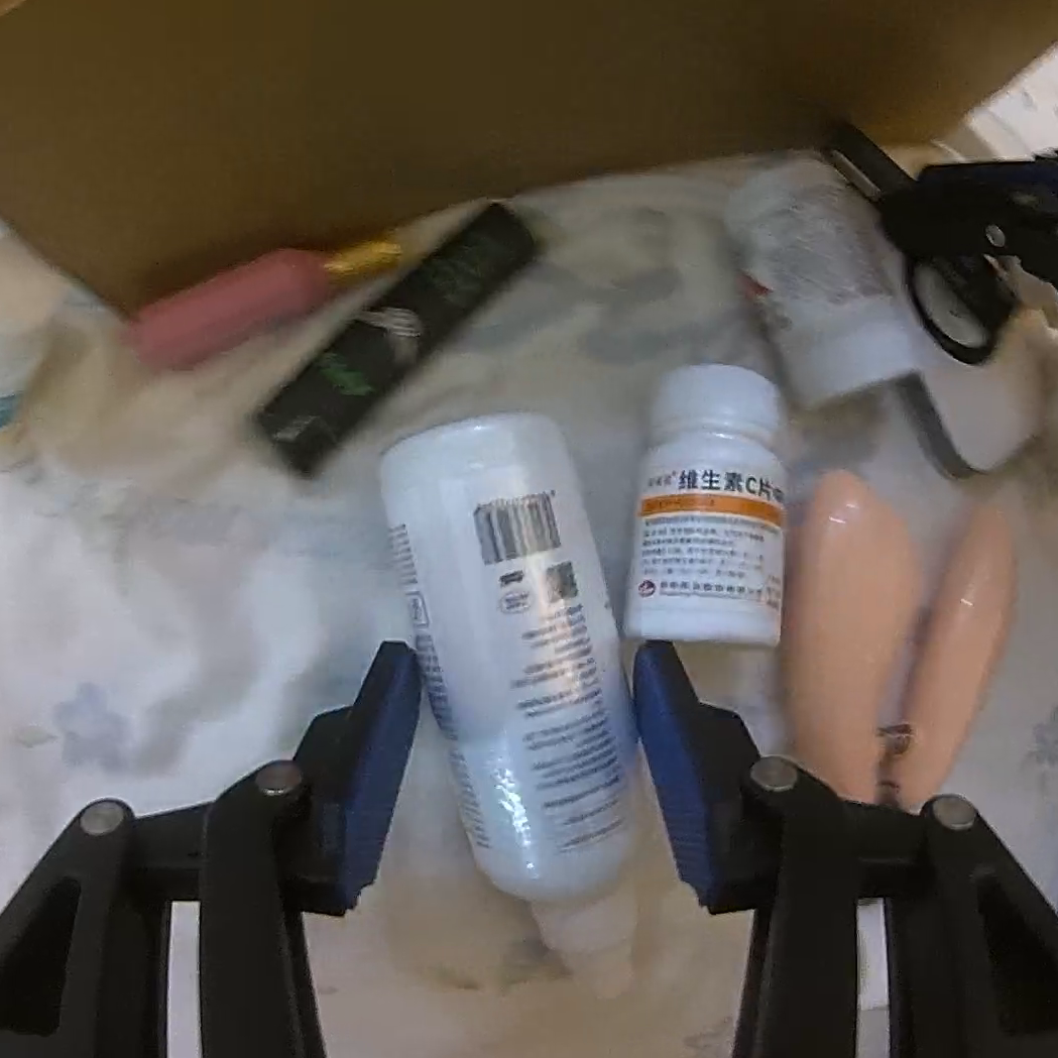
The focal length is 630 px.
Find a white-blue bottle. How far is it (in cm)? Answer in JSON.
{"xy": [511, 631], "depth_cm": 10.4}
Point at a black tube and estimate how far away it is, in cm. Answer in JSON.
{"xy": [391, 348], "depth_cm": 13.9}
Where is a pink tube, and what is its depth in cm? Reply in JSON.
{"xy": [230, 310], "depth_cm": 13.1}
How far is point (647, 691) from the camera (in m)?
0.11
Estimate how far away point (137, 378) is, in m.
0.13
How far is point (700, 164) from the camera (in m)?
0.16
